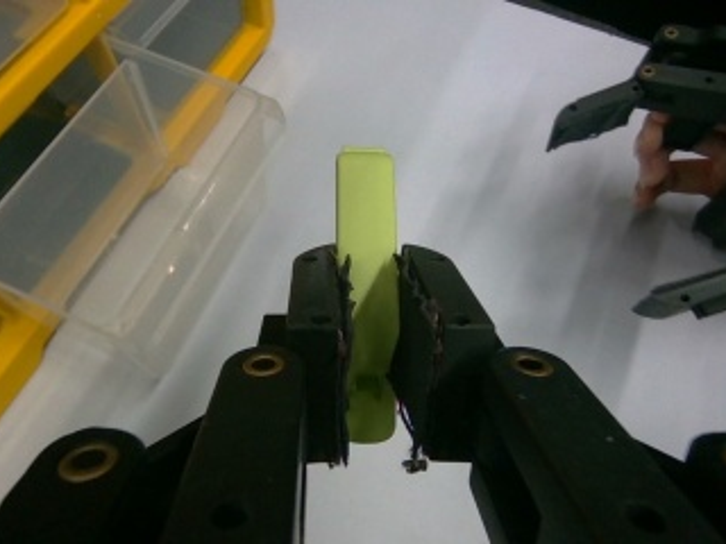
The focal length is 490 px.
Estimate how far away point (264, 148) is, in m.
0.204
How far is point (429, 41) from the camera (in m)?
0.364
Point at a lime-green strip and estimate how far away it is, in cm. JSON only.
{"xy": [364, 164], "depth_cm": 9.6}
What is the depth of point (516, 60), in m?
0.359
